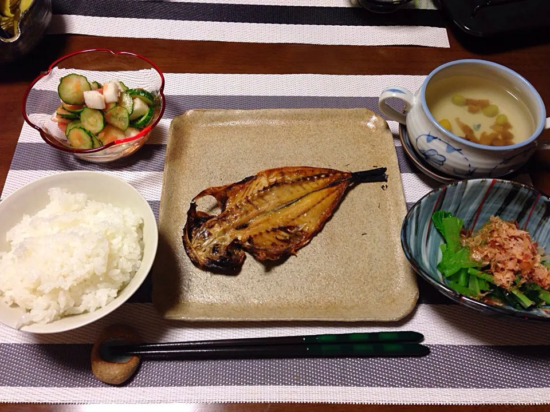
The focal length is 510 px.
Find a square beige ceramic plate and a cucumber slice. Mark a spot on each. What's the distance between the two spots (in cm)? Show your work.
Square beige ceramic plate: at (332, 255), depth: about 40.3 cm
Cucumber slice: at (73, 88), depth: about 42.6 cm
Offset in the image plane: about 25.3 cm
Depth offset = 42.6 - 40.3 = 2.3 cm
Distance = sqrt(offset in the image plane^2 + depth offset^2) = sqrt(25.3^2 + 2.3^2) = 25.4 cm
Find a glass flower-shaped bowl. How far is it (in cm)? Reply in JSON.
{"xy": [101, 74], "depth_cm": 47.2}
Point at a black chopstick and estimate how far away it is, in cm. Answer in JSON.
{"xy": [271, 345], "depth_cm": 37.0}
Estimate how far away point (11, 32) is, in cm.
46.2
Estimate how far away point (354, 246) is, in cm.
40.7
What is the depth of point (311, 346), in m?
0.369
